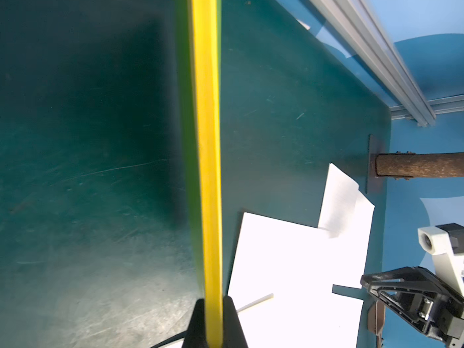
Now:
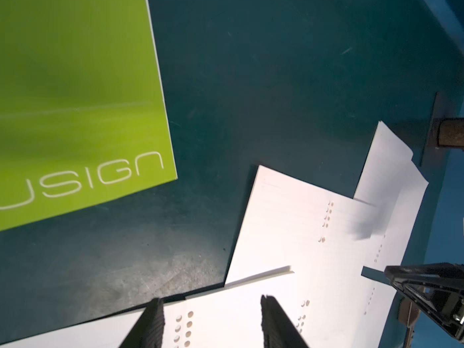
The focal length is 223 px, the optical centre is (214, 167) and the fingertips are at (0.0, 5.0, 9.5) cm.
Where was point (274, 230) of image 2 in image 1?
[259, 263]
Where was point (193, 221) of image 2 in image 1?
[196, 265]
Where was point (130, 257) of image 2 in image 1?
[150, 302]
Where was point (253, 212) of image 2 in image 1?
[241, 250]
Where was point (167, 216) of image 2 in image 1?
[177, 263]
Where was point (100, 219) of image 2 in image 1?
[127, 273]
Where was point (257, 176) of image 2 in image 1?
[242, 220]
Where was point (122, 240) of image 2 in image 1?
[144, 288]
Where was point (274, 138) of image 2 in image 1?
[253, 188]
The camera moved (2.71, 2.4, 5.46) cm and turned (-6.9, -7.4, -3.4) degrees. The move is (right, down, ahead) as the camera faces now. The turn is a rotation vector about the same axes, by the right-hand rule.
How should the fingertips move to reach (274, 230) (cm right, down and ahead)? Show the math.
Match in image 1: (259, 263)
Lens distortion: small
Corrected for the turn = (259, 263) rotated by (6.9, 7.4, 3.4) degrees = (282, 238)
Disparity in x = 282 - 274 = 8 px, too small to triangulate
Depth by eye: about 25.2 cm
Right of the camera: about 6.8 cm
Down from the camera: about 6.7 cm
Offset = (right, down, depth) - fingertips = (6.8, 6.7, 25.2) - (0.0, 5.0, 9.5) = (6.8, 1.7, 15.7) cm
If I closed now, would that point be between the fingertips? no
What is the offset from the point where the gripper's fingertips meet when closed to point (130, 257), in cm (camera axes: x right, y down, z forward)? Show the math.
Match in image 1: (150, 302)
Lens distortion: small
Corrected for the turn = (150, 302) rotated by (6.9, 7.4, 3.4) degrees = (177, 262)
Disparity in x = 177 - 130 = 47 px
Pixels from centre = 177 - 214 = -37 px
Depth = (focal length * move right - pixels from centre * move ahead) / disparity = (223 * 2.71 - (-37) * 5.46) / 47 = (604.33 - (-202.02)) / 47 = 806.35 / 47 = 17.2 cm
Right of the camera: about -6.4 cm
Down from the camera: about 6.4 cm
Offset = (right, down, depth) - fingertips = (-6.4, 6.4, 17.2) - (0.0, 5.0, 9.5) = (-6.4, 1.4, 7.7) cm
If I closed now, would that point be between the fingertips? no
